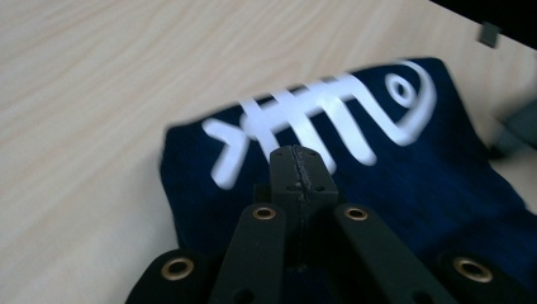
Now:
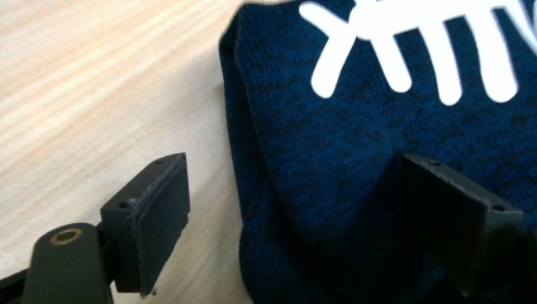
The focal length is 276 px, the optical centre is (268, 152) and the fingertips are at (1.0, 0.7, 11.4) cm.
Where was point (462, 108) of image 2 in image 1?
[341, 175]
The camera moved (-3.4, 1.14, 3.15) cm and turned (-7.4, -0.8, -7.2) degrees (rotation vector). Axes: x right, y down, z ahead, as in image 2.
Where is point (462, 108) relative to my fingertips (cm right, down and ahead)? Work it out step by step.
Same point in image 1: (341, 175)
Lens distortion: small
With the camera's turn undone = (341, 175) rotated by (7.4, 0.8, 7.2) degrees = (344, 149)
Shift in x = 344 - 462 = -118 px
Pixels from centre = 344 - 268 = 76 px
Depth = (focal length * move right - pixels from centre * move ahead) / shift = (276 * (-3.4) - 76 * 3.15) / (-118) = (-938.4 - 239.4) / (-118) = -1177.8 / (-118) = 10.0 cm
Right of the camera = (x - centre x) * depth / focal length = (462 - 268) * 10.0 / 276 = 7.0 cm
Down from the camera = (y - centre y) * depth / focal length = (108 - 152) * 10.0 / 276 = -1.6 cm
Offset = (right, down, depth) - fingertips = (7.0, -1.6, 10.0) - (1.0, 0.7, 11.4) = (6.0, -2.3, -1.4) cm
Would closing now pinch that exact spot? no
